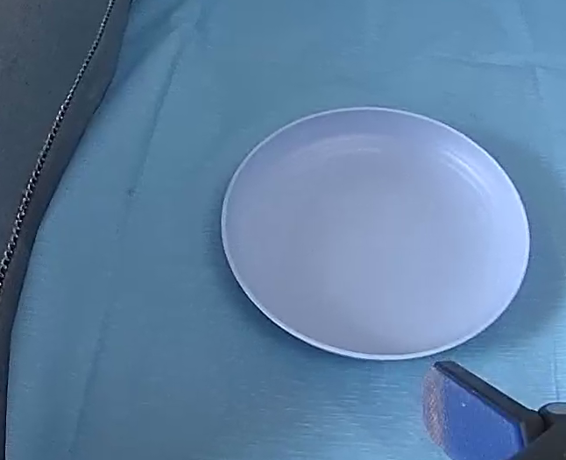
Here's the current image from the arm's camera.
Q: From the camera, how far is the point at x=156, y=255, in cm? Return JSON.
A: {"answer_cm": 41.5}
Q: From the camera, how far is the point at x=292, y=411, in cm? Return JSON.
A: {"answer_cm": 35.6}
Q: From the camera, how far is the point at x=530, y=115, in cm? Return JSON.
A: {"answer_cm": 49.2}
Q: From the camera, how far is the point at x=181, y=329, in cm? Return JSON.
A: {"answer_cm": 38.4}
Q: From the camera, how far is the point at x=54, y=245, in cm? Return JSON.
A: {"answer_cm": 39.5}
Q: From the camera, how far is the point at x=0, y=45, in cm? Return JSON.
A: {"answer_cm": 38.4}
